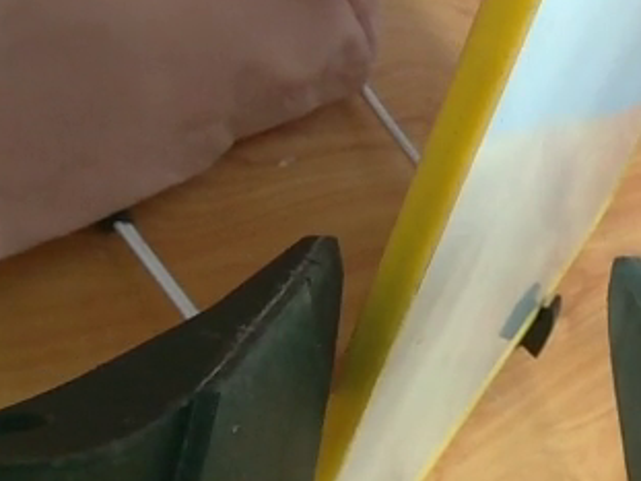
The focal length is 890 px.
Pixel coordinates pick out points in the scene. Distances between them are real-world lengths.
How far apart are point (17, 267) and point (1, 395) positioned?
0.118 feet

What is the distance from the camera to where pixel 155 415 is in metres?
0.079

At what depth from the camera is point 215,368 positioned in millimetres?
94

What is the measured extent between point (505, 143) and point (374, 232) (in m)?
0.254

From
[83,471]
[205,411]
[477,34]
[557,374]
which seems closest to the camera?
[83,471]

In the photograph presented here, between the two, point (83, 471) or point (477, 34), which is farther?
point (477, 34)

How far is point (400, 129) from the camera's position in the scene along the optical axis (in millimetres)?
417

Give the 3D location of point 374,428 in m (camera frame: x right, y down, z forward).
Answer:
(0.010, 0.032, 0.159)

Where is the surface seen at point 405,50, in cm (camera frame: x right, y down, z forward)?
(4.3, -9.6, 44.4)

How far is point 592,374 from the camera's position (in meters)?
0.473

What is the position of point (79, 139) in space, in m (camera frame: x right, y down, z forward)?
(-0.069, -0.030, 0.273)

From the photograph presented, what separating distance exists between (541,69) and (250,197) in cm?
22.5

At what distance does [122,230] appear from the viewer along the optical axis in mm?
293

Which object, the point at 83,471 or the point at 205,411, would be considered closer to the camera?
the point at 83,471

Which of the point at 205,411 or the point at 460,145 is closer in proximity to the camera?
the point at 205,411

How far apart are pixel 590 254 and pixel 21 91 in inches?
13.96

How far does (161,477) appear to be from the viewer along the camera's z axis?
0.235ft

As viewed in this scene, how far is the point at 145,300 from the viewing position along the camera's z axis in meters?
0.295

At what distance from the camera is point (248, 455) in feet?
0.316

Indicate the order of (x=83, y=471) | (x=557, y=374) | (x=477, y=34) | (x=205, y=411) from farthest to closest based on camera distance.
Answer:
(x=557, y=374) > (x=477, y=34) > (x=205, y=411) > (x=83, y=471)

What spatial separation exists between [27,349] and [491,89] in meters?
0.193

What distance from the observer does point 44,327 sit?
0.886ft

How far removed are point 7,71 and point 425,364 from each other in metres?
0.150
